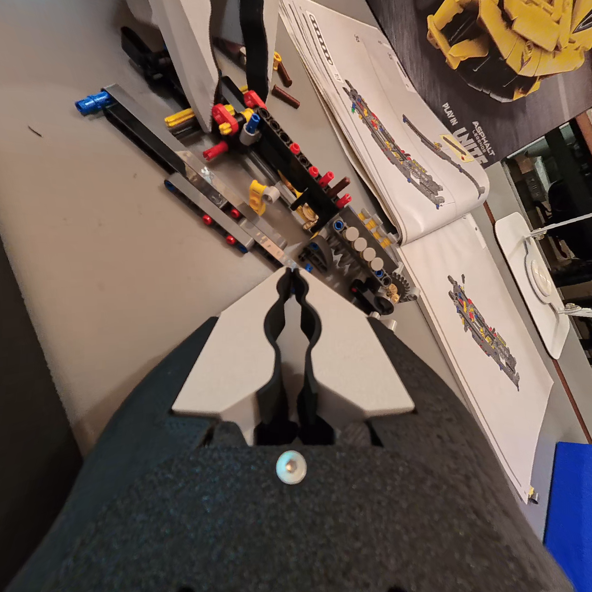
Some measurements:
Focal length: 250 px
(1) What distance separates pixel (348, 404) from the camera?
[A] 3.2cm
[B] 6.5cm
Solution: [B]
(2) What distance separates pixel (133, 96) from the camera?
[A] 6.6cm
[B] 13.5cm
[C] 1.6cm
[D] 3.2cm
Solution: [B]
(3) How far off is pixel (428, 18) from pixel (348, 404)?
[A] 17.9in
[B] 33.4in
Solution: [A]
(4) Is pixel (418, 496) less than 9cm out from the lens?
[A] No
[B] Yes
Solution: [B]
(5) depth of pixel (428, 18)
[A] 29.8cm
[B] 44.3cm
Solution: [A]
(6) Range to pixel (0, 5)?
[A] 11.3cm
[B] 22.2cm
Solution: [A]
